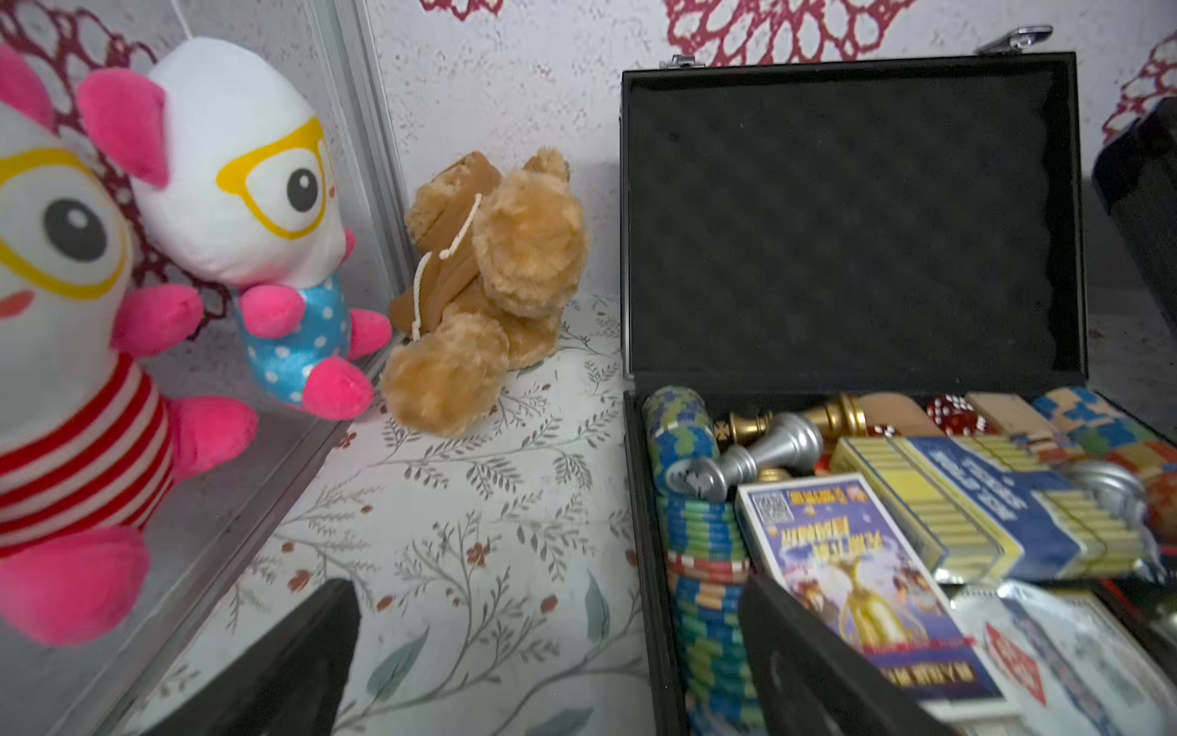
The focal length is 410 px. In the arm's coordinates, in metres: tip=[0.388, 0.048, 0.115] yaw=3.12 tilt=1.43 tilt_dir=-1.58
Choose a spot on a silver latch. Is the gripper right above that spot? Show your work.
Silver latch: at (1024, 37)
Where the gripper would land: below the picture
Offset right in the picture ≈ 0.316 m
Offset up in the picture ≈ 0.294 m
Picture right, in the arm's axes = (cos(yaw), sin(yaw)) = (cos(3.12), sin(3.12)) = (-1.000, 0.022)
Picture up, in the arm's axes = (-sin(yaw), cos(yaw)) = (-0.022, -1.000)
Move = offset right * picture right + offset up * picture up = 0.316 * (-1.000, 0.022) + 0.294 * (-0.022, -1.000) = (-0.322, -0.287) m
Target = tip + move = (0.388, 0.048) + (-0.322, -0.287) = (0.066, -0.239) m
Length of the move = sqrt((-0.322)^2 + (-0.287)^2) = 0.431 m
Lined up (within 0.02 m)? 0.431 >= 0.02, so no
